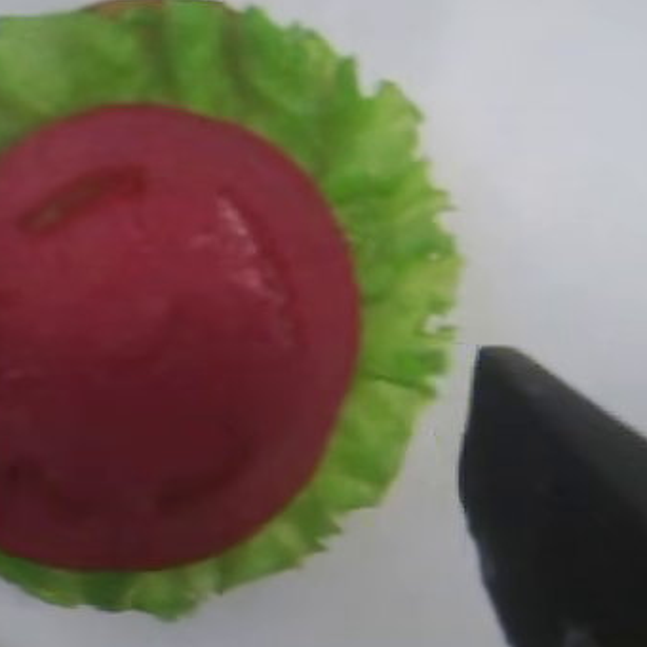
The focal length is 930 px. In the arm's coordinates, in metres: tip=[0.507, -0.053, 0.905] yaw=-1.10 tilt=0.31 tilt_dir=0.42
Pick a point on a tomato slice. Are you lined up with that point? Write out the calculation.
Tomato slice: pixel (132, 330)
Going straight down, the gripper lands at: (220, 366)
Error right in the image ≈ -0.015 m
Error up in the image ≈ 0.006 m
Image right, in the arm's axes = (cos(yaw), sin(yaw)) = (cos(-1.10), sin(-1.10)) = (0.454, -0.891)
Image up, in the arm's axes = (-sin(yaw), cos(yaw)) = (0.891, 0.454)
Move = error right · image right + error up · image up = -0.015 · (0.454, -0.891) + 0.006 · (0.891, 0.454) = (-0.001, 0.016) m
New position = tip + move = (0.507, -0.053) + (-0.001, 0.016) = (0.506, -0.037) m
Distance to move = √((-0.001)² + 0.016²) = 0.016 m
Lined up (within 0.02 m)? 0.016 < 0.02, so yes
